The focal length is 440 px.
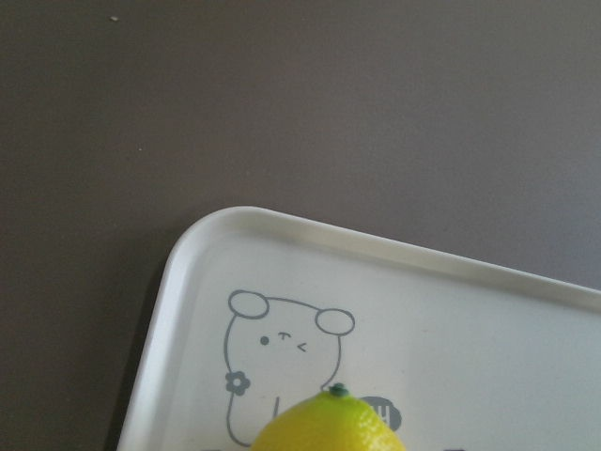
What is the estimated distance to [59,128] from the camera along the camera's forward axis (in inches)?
7.79

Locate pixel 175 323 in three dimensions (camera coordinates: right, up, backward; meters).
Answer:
(-0.054, -0.041, -0.186)

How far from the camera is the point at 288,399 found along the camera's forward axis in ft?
0.627

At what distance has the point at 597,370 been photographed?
23.4cm

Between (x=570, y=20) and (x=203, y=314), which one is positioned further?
(x=570, y=20)

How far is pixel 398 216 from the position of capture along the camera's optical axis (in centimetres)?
23.0

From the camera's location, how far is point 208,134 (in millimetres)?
215

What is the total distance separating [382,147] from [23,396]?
0.200 meters

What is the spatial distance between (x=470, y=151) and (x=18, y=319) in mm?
240

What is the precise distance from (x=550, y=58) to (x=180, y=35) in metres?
0.237

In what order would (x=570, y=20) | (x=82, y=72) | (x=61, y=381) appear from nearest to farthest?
1. (x=61, y=381)
2. (x=82, y=72)
3. (x=570, y=20)

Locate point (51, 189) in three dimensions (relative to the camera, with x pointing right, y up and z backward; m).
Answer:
(-0.109, 0.017, -0.190)

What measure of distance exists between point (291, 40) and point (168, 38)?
0.215 feet

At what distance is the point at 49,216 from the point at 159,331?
6.9 cm

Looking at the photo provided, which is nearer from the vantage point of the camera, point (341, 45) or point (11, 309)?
point (11, 309)

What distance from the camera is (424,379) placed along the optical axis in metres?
0.209

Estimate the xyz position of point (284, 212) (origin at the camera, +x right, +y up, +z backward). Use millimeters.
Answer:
(-8, 7, -214)

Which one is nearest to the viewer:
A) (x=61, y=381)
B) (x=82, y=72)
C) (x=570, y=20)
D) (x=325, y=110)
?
(x=61, y=381)

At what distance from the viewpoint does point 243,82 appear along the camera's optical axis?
22.7cm

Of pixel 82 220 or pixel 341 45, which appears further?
pixel 341 45

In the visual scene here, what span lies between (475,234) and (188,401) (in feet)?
0.552

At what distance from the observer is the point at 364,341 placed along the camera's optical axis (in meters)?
0.207

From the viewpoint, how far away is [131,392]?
0.172 metres
